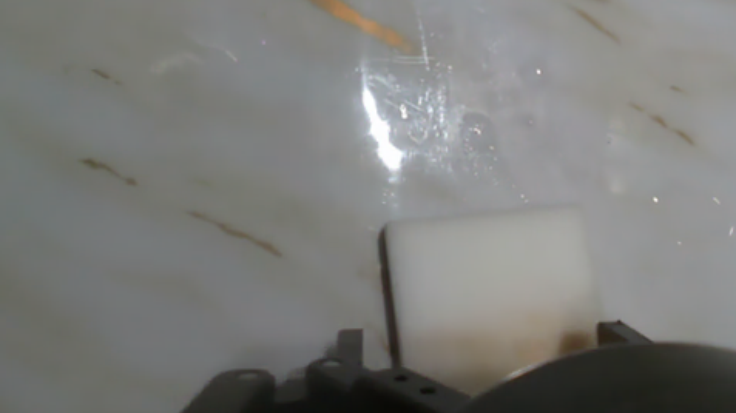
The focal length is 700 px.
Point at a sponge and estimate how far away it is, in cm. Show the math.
Pixel: (494, 295)
Endpoints: (394, 310), (595, 292)
Size in the image = sqrt((595 - 394)^2 + (310 - 292)^2) = 202 px
True size: about 6.7 cm
Depth = focal length * true size / size in the image = 700 * 6.7 / 202 = 23.2 cm
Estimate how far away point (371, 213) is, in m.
0.26
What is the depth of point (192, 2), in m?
0.27
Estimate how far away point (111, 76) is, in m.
0.27
